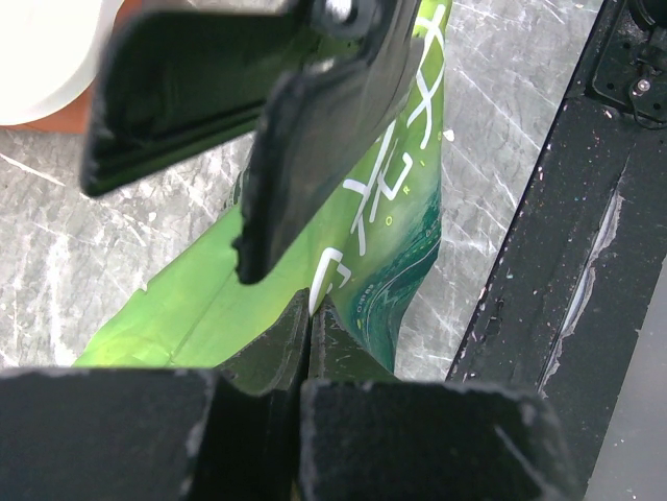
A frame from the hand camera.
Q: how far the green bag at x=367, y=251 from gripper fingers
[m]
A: approximately 0.030 metres
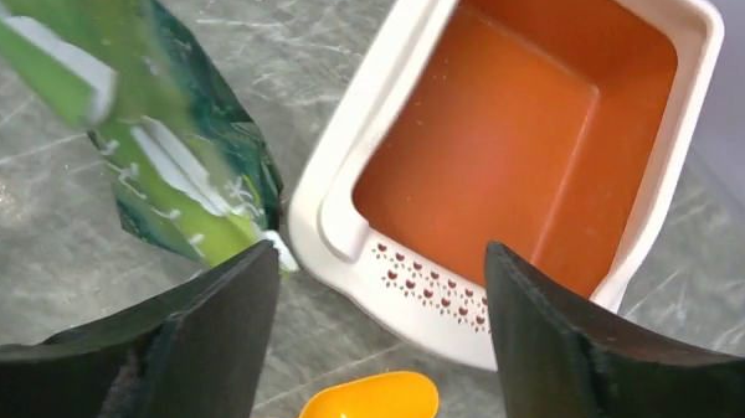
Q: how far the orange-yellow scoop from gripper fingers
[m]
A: approximately 0.333 metres
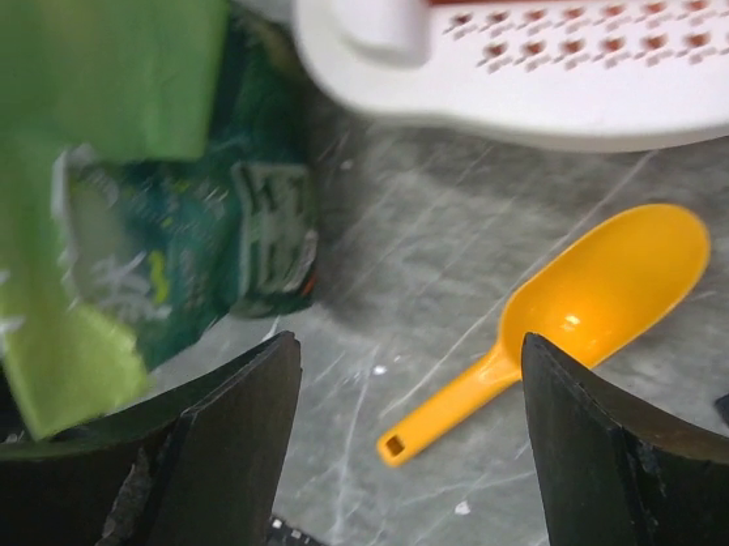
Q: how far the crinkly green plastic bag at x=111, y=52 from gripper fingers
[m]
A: approximately 0.190 metres
